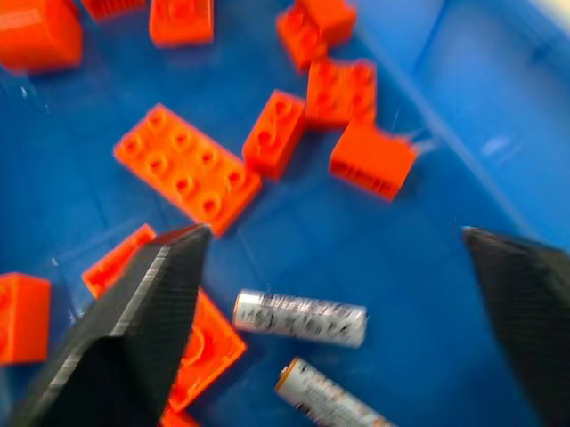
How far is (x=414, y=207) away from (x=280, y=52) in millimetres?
109

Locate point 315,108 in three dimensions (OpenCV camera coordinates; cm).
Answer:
(1.7, -4.9, 16.6)

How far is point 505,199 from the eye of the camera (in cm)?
15.0

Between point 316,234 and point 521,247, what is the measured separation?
8.3cm

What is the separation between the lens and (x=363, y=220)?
154 mm

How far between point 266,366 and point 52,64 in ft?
0.611

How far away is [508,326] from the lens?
0.264 feet

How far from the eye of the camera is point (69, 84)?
0.186 meters

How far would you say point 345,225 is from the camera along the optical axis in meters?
0.153

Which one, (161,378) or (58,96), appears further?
(58,96)

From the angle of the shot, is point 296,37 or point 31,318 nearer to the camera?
point 31,318

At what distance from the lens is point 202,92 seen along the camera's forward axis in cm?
18.2

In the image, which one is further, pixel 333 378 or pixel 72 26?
pixel 72 26

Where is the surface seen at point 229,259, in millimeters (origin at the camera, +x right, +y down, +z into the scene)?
(-22, 19, 149)

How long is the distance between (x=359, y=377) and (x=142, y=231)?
0.341 ft

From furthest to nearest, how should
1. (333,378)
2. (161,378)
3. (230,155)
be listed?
1. (230,155)
2. (333,378)
3. (161,378)

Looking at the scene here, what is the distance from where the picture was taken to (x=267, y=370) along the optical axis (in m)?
0.130

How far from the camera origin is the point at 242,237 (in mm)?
152

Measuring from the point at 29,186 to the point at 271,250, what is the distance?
119 mm

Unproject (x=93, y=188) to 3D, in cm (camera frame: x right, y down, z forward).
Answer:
(-8.8, -1.2, 16.4)

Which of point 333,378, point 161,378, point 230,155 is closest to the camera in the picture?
point 161,378

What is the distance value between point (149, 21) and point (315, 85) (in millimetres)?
107

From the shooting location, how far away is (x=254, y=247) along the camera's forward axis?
0.151 m
